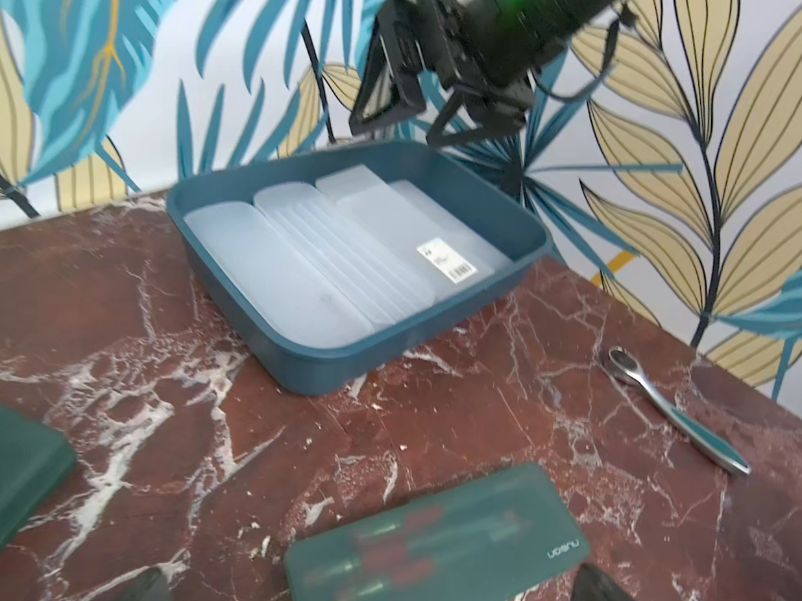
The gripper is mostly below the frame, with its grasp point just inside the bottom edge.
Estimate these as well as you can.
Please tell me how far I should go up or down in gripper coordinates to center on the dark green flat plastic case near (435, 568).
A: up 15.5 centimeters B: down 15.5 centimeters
B
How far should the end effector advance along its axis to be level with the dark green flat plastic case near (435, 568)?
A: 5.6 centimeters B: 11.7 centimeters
B
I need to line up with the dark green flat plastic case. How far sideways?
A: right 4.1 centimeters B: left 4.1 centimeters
A
